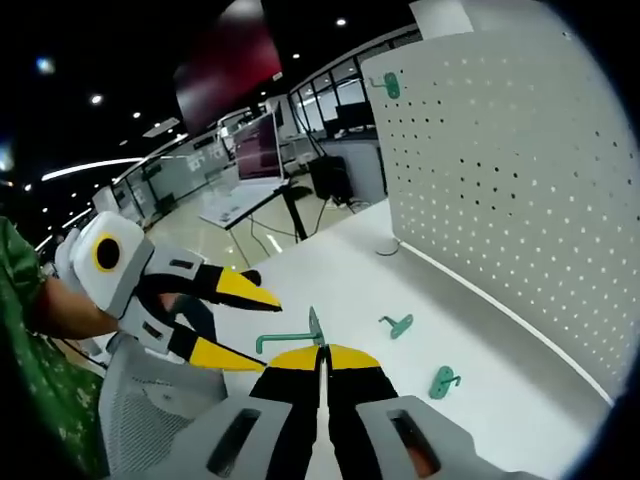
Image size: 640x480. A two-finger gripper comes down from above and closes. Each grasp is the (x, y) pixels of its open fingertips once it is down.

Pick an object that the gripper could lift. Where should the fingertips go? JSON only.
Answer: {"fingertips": [[430, 381], [462, 378]]}

